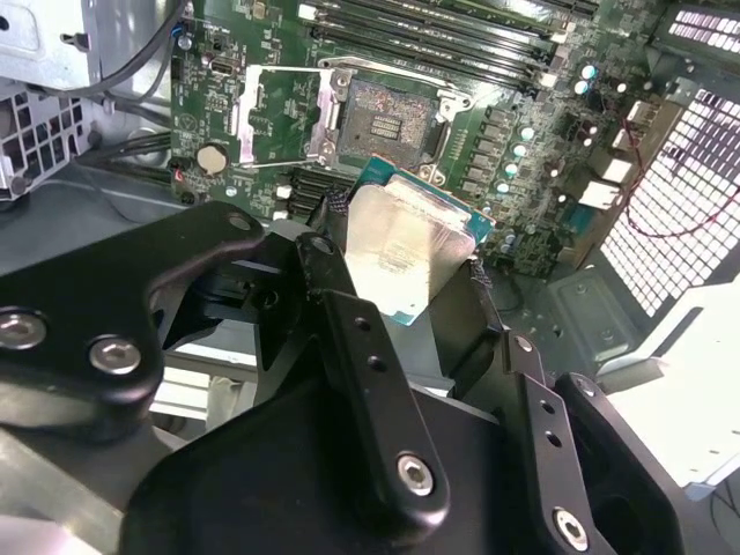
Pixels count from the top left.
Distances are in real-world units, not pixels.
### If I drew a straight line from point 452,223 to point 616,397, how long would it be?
17.2 centimetres

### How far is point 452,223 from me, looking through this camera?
14.2 centimetres

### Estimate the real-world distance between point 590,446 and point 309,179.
26.9 centimetres

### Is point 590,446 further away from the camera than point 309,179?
nope

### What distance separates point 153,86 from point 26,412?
29.7 centimetres

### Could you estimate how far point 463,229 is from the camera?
14.3 centimetres

